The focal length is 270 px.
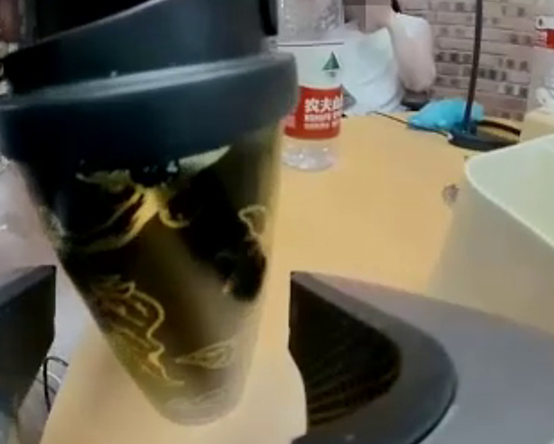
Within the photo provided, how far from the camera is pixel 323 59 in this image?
302mm

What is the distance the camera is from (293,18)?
29.0cm

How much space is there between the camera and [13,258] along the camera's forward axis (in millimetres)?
998

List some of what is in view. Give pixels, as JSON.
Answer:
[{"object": "travel cup", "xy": [171, 246]}]

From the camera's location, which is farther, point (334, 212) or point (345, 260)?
point (334, 212)

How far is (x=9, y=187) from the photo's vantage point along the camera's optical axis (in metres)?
1.477

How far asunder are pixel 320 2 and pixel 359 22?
831 mm

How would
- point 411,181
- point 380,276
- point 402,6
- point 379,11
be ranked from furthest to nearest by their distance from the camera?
point 402,6, point 379,11, point 411,181, point 380,276

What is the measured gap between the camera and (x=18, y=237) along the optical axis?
1.113 m

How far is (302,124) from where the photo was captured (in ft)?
1.149

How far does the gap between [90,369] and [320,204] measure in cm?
27.2

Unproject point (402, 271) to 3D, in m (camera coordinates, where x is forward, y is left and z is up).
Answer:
(0.253, -0.109, -0.045)

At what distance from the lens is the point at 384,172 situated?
0.393 meters

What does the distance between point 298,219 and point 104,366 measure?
0.737 ft

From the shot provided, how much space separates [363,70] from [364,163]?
750 millimetres

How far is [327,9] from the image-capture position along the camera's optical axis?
0.903 ft

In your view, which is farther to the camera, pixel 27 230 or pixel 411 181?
pixel 27 230

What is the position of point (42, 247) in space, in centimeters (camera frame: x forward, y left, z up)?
(109.6, 117.6, -22.0)
